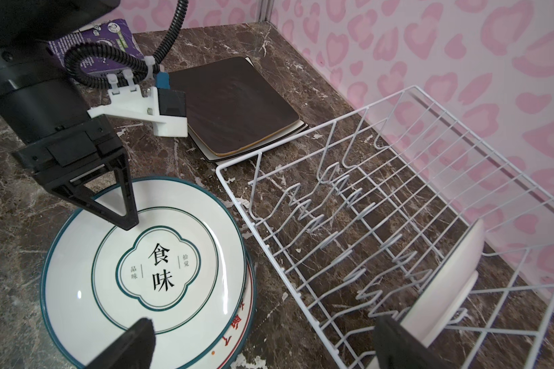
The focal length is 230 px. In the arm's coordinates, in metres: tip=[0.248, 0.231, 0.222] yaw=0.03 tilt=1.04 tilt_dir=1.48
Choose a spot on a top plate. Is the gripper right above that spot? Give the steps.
Top plate: at (151, 270)
Spot straight below the gripper: (227, 344)
Gap right in the image ≈ -0.095 m
Gap up in the image ≈ 0.071 m
Image right, in the arm's axes = (cos(yaw), sin(yaw)) = (cos(0.03), sin(0.03)) = (1.000, 0.030)
Image up, in the arm's axes = (-sin(yaw), cos(yaw)) = (-0.030, 1.000)
Move = gap right · image right + gap up · image up = -0.095 · (1.000, 0.030) + 0.071 · (-0.030, 1.000) = (-0.097, 0.068) m
Goal = tip + move = (0.248, 0.231) + (-0.097, 0.068) = (0.151, 0.299) m
Length of the move = √((-0.097)² + 0.068²) = 0.118 m
Lined up (within 0.02 m)? 0.118 ≥ 0.02, so no
